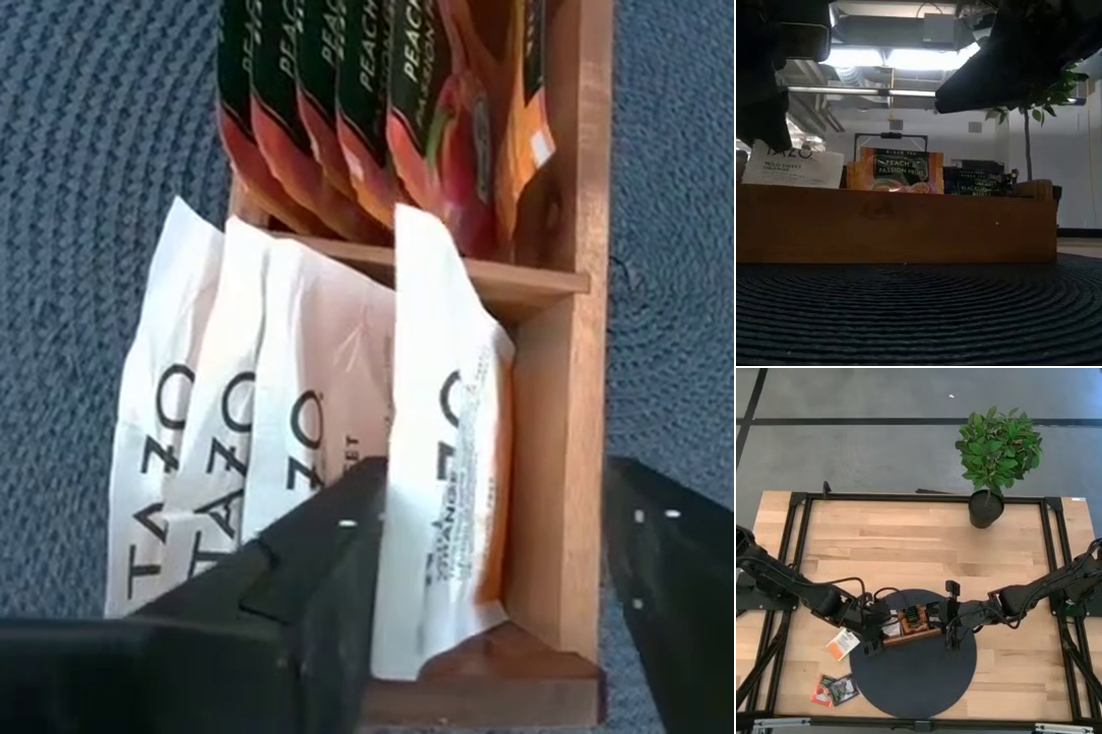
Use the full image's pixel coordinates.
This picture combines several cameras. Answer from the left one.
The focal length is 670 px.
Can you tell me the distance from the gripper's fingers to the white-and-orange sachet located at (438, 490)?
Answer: ~1.2cm
